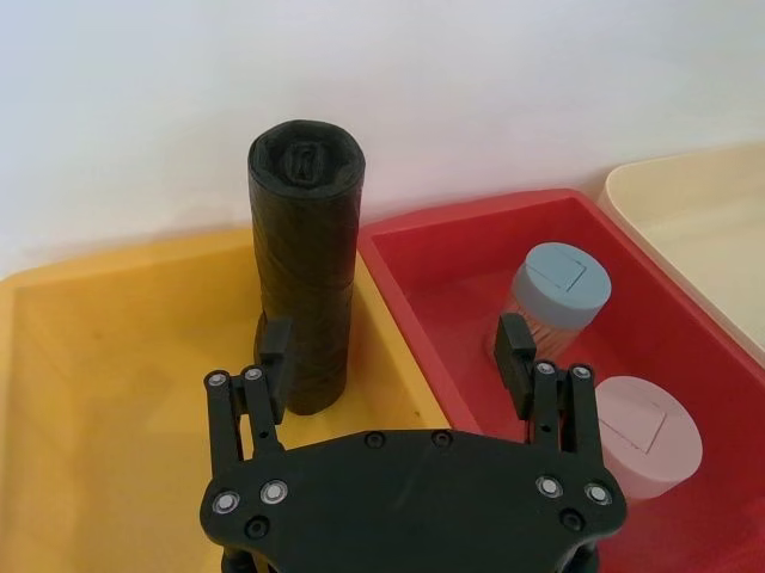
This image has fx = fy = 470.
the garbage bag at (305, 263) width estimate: 4.2 centimeters.
